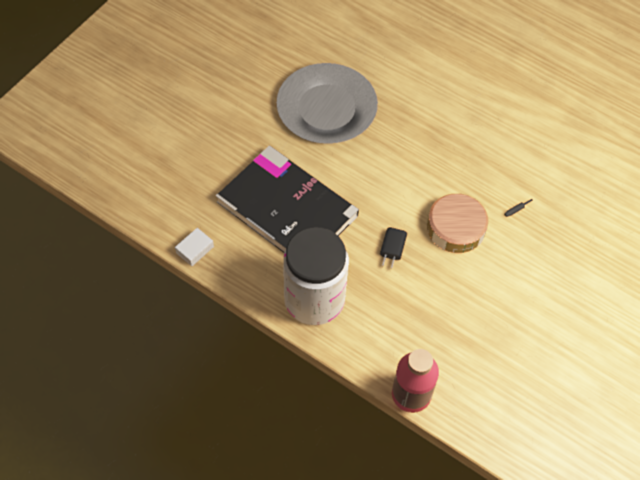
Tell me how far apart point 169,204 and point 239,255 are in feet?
0.445

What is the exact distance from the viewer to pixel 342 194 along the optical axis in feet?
4.844

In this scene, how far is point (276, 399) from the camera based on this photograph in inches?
84.51

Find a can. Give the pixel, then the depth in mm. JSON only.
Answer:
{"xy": [457, 223], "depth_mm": 1414}

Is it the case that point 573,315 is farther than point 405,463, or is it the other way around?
point 405,463

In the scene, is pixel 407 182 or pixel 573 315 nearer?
pixel 573 315

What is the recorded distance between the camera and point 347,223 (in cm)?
144.5

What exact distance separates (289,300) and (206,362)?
895mm

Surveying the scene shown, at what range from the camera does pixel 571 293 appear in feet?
4.598

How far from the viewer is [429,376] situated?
4.053 ft

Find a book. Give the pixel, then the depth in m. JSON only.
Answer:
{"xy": [284, 200], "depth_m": 1.447}

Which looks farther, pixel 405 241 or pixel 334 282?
pixel 405 241

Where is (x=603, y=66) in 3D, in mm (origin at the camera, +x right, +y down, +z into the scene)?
(458, -280, 1610)

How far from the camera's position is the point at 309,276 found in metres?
1.255

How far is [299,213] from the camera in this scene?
143.6 centimetres

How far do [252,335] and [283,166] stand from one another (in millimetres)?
816

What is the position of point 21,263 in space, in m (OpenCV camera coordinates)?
(-0.689, 0.054, 2.300)

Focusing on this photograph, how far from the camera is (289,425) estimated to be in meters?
2.118

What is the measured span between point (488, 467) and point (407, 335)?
0.207m
